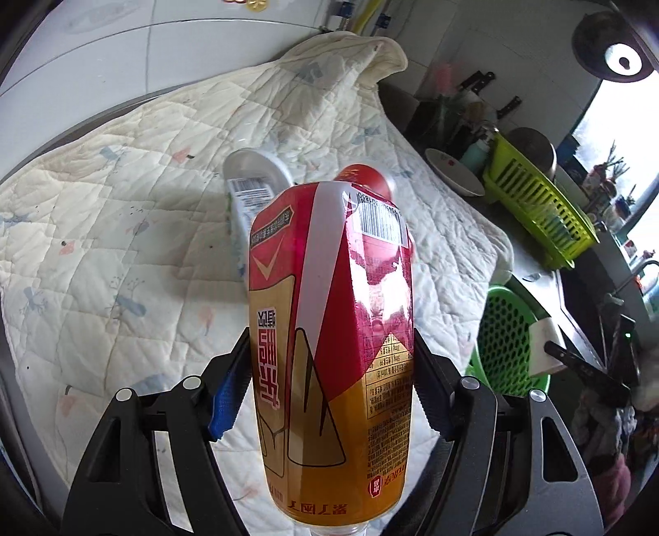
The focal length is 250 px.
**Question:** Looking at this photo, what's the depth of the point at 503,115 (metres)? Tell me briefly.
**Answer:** From the viewpoint of this photo, the point at 503,115 is 0.612 m away.

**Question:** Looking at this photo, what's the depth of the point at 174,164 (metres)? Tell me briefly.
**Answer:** From the viewpoint of this photo, the point at 174,164 is 0.289 m away.

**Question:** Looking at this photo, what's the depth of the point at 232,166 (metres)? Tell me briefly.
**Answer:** From the viewpoint of this photo, the point at 232,166 is 0.242 m away.

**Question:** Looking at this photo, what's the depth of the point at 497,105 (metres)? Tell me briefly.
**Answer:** From the viewpoint of this photo, the point at 497,105 is 0.606 m away.

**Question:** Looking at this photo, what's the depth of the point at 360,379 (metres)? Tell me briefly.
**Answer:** From the viewpoint of this photo, the point at 360,379 is 0.075 m away.

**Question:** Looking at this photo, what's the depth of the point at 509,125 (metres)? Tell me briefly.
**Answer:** From the viewpoint of this photo, the point at 509,125 is 0.620 m away.

